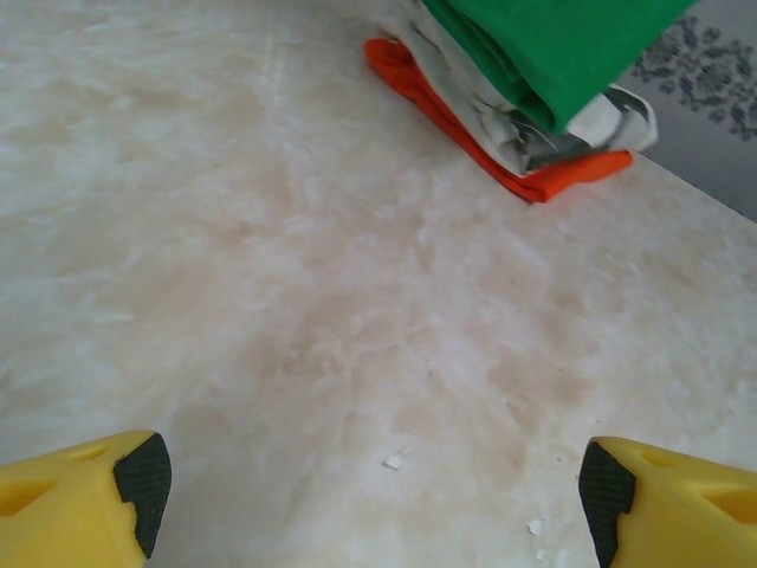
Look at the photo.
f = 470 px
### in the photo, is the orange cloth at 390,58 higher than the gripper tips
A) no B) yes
B

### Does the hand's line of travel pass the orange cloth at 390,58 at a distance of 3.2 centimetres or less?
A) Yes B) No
B

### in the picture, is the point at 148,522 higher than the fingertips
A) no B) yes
A

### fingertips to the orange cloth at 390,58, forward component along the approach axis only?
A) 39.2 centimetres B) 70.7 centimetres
A

